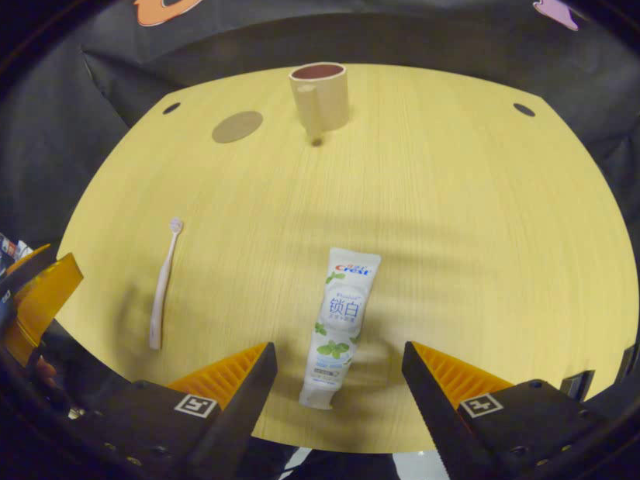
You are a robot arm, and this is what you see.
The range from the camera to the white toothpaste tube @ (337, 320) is 18.9 centimeters.
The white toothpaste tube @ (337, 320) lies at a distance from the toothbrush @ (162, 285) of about 20.0 centimeters.
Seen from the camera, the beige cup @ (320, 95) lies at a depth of 27.9 centimeters.
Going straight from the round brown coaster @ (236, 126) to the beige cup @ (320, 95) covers 16.4 centimeters.
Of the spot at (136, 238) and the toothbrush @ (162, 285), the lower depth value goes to the toothbrush @ (162, 285).
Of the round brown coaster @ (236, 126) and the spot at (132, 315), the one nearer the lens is the spot at (132, 315).
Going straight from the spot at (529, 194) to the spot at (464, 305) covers 20.0 centimeters.
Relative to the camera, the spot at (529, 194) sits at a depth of 23.5 centimeters.
